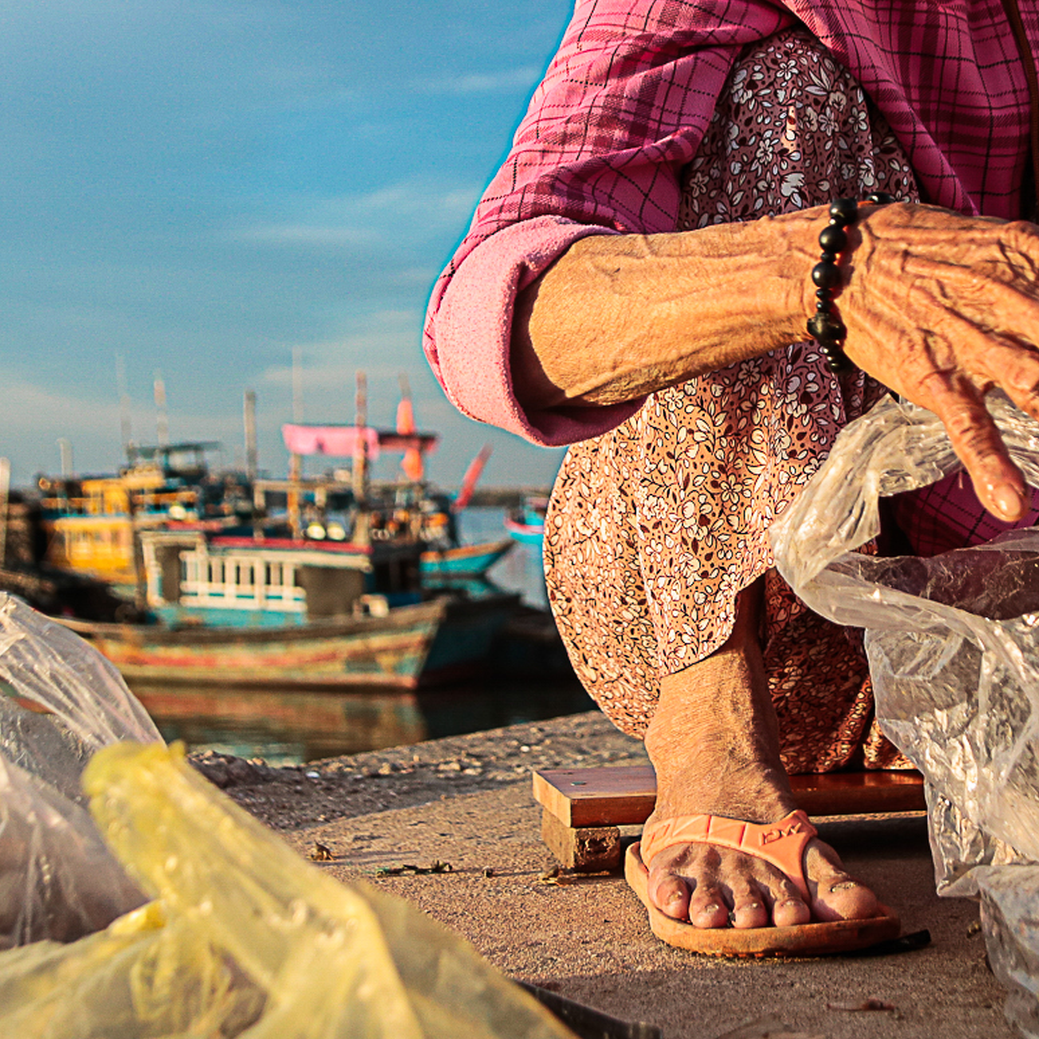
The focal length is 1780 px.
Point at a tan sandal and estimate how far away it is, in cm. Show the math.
Position in the image: (775, 853)
Edges: (627, 850), (901, 933)
Span in the image = sqrt((901 - 627)^2 + (933 - 850)^2) = 286 px
Real span ≈ 16.4 cm
Distance = focal length * real span / span in the image = 1780 * 16.4 / 286 = 102.1 cm
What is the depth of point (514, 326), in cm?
99.9
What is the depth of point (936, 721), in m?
0.888
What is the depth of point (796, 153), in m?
1.141
